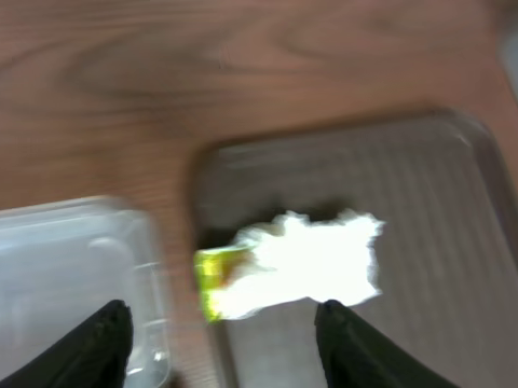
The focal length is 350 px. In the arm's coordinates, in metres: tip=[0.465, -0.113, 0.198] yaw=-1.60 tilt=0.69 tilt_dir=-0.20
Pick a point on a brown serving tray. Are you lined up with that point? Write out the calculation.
Brown serving tray: pixel (411, 170)
Going straight down, the gripper lands at: (188, 288)
Error right in the picture ~ 0.211 m
Error up in the picture ~ 0.110 m
Picture right, in the arm's axes = (cos(yaw), sin(yaw)) = (cos(-1.60), sin(-1.60)) = (-0.029, -1.000)
Picture up, in the arm's axes = (-sin(yaw), cos(yaw)) = (1.000, -0.029)
Move = error right * picture right + error up * picture up = 0.211 * (-0.029, -1.000) + 0.110 * (1.000, -0.029) = (0.104, -0.214) m
New position = tip + move = (0.465, -0.113) + (0.104, -0.214) = (0.569, -0.327) m
Length of the move = sqrt(0.104**2 + (-0.214)**2) = 0.238 m
Lined up (within 0.02 m)? 0.238 >= 0.02, so no
